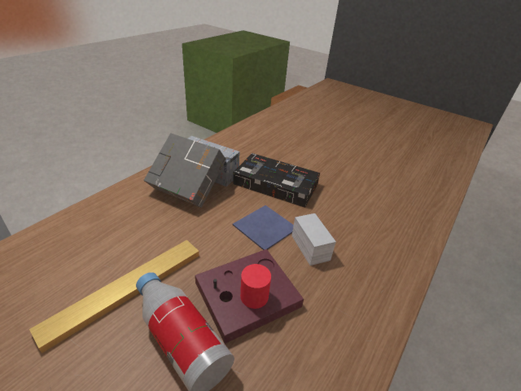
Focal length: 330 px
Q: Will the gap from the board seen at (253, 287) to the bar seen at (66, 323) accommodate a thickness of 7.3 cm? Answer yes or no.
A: no
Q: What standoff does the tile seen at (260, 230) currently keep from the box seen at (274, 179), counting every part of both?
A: 3.3 cm
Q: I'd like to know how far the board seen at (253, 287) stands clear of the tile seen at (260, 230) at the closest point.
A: 1.2 cm
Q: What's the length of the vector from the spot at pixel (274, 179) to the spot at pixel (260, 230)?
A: 12.4 cm
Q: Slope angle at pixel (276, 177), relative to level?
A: 0°
